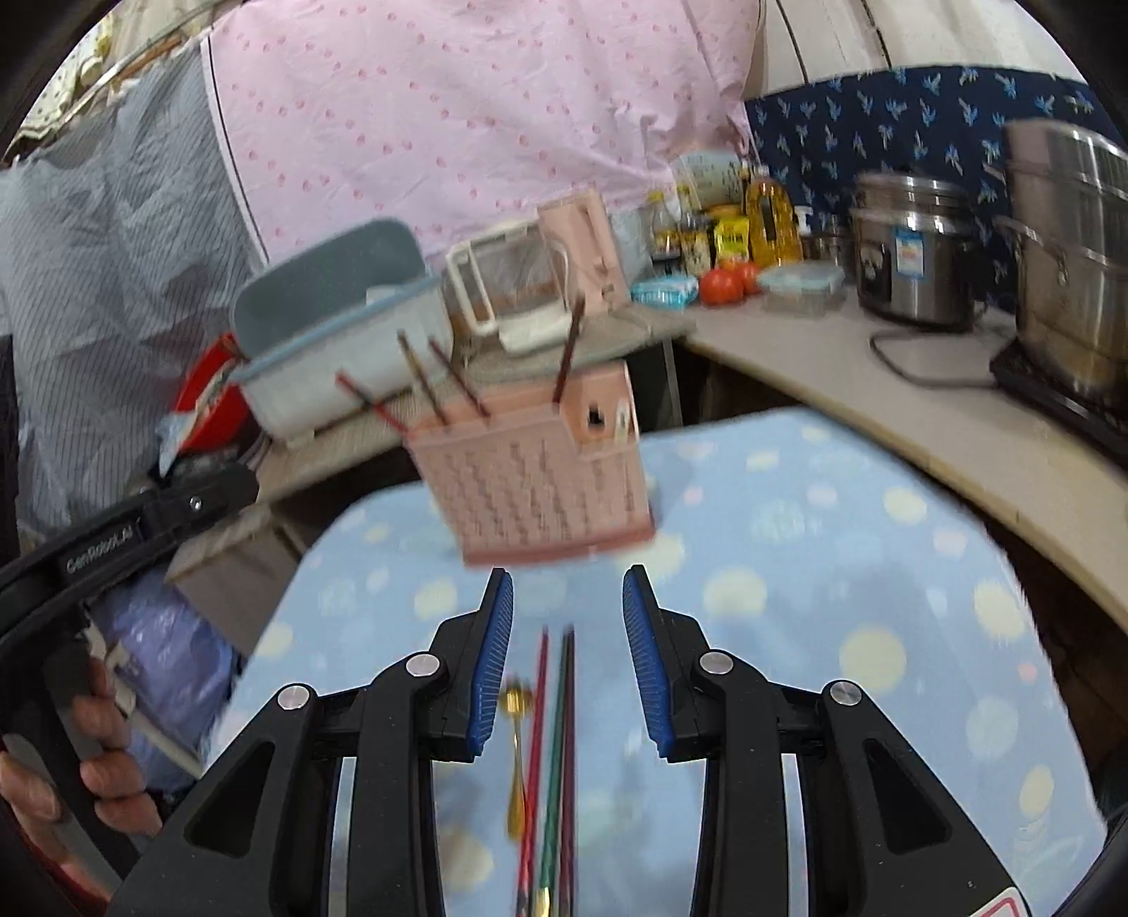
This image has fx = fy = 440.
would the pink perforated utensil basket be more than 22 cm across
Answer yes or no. No
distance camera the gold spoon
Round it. 27 cm
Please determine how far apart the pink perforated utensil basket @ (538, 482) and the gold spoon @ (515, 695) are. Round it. 16 cm
